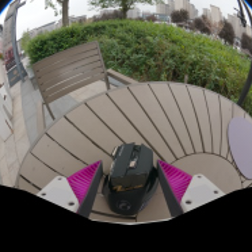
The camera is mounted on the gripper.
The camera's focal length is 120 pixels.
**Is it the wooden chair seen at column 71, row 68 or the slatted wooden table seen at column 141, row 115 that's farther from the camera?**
Between the wooden chair seen at column 71, row 68 and the slatted wooden table seen at column 141, row 115, the object deeper in the scene is the wooden chair.

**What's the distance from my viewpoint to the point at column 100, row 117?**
The point at column 100, row 117 has a depth from the camera of 29.3 cm.

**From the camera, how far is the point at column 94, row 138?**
The point at column 94, row 138 is at a depth of 25.0 cm.

